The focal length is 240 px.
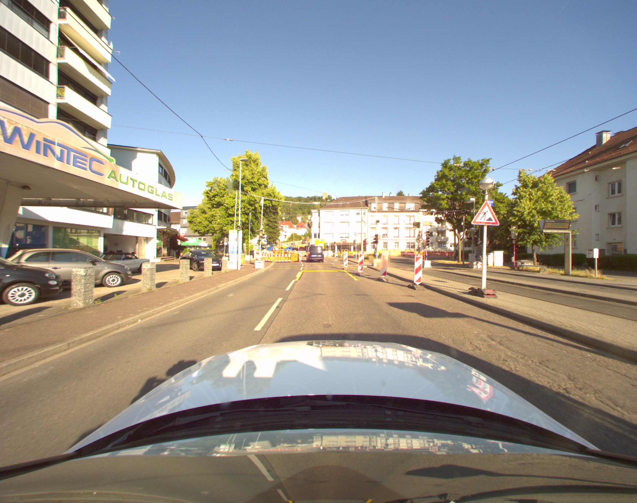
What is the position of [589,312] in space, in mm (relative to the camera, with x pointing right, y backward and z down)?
(6060, -5411, 1398)

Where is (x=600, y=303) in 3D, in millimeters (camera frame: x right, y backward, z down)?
(8007, -6876, 1536)

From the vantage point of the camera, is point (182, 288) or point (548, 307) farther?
point (182, 288)

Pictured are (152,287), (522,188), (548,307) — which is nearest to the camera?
(548,307)

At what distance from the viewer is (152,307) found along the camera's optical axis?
6251mm

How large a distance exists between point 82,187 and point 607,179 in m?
39.9

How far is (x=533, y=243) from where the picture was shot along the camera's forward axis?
1800 centimetres

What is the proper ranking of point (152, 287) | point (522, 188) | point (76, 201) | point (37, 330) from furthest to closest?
point (522, 188), point (76, 201), point (152, 287), point (37, 330)

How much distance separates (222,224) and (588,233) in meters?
38.9

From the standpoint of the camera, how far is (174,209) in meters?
12.3

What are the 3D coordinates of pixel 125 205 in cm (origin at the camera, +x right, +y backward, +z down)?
(-1017, -1226, -225)

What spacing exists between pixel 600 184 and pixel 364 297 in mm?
31845

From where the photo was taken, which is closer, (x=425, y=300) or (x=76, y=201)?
(x=425, y=300)

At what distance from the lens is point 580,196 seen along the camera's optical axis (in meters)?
25.0

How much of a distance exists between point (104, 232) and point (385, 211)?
180 feet

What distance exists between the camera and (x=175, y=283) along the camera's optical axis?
10.5 meters

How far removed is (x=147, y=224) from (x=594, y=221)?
4512 cm

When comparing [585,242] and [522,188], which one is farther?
[585,242]

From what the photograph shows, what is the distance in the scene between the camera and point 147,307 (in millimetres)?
6347

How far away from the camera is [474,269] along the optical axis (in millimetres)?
19824

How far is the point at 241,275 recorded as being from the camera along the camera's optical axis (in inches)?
556

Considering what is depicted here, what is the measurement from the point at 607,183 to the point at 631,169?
2.40 meters

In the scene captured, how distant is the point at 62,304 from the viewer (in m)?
6.43
